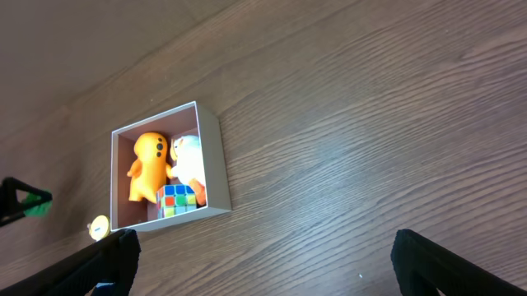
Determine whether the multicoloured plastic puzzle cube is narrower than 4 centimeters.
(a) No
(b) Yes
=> (a)
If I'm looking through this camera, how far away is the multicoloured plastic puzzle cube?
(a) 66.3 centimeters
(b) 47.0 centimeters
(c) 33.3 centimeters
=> (b)
